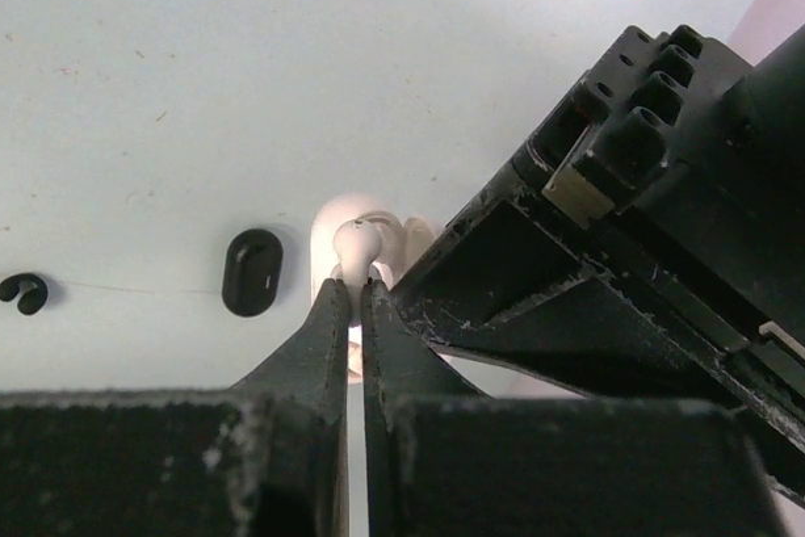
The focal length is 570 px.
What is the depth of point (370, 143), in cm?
40.7
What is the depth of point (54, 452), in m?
0.032
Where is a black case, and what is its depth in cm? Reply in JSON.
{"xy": [251, 271], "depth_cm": 38.2}
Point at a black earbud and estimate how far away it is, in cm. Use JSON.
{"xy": [26, 286], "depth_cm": 33.6}
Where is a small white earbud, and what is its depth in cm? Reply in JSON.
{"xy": [360, 243], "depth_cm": 14.3}
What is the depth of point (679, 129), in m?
0.086
